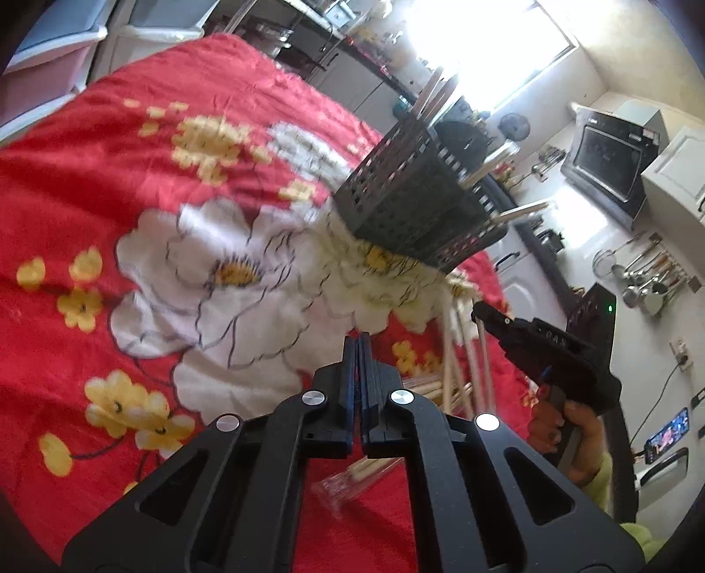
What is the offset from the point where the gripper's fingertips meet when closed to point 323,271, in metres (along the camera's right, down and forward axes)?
(-0.020, -0.041, 0.061)

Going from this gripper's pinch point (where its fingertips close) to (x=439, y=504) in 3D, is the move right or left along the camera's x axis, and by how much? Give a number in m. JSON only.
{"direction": "right", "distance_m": 0.018}

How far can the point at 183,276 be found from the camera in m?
0.116

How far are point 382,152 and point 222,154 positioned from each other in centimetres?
14.2

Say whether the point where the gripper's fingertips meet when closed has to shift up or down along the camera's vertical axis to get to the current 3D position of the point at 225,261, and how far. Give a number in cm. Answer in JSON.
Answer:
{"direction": "up", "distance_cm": 4.5}

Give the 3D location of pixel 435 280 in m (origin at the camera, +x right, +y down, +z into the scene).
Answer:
(0.098, -0.001, 0.311)

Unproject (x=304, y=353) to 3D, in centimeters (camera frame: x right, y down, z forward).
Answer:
(-2.6, 3.9, 14.3)

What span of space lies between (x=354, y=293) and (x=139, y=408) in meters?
0.160

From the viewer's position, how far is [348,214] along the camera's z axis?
0.252m

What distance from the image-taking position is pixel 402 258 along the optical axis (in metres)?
0.279

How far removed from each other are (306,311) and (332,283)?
0.124 ft

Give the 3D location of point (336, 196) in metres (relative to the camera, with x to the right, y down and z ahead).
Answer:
(-0.016, -0.088, 0.273)

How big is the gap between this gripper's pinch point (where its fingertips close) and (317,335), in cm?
3.3

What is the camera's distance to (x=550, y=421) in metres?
0.173

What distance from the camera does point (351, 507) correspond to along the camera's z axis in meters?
0.102

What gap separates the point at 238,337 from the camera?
122 mm

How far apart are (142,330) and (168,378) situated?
0.078ft

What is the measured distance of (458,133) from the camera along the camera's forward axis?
24.5 centimetres

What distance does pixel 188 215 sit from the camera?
12.4 cm

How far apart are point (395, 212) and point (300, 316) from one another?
131 mm

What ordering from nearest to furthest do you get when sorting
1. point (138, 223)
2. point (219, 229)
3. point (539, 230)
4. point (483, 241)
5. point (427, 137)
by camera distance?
1. point (138, 223)
2. point (219, 229)
3. point (427, 137)
4. point (483, 241)
5. point (539, 230)

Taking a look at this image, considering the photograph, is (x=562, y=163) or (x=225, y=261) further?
(x=562, y=163)

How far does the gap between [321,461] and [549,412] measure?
0.690 feet

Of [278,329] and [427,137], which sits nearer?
[278,329]

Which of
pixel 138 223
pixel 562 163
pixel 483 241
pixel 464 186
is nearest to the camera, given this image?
pixel 138 223

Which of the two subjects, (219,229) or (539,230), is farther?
(539,230)

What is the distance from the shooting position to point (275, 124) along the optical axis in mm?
264
